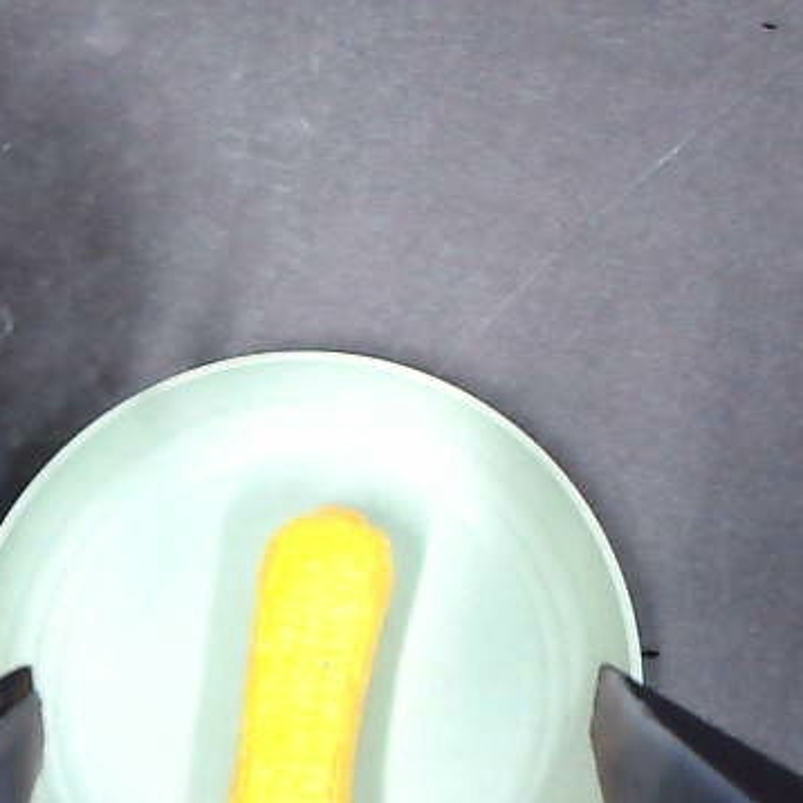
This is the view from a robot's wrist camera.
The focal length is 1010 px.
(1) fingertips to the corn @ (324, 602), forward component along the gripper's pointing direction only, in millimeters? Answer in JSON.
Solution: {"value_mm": 139}
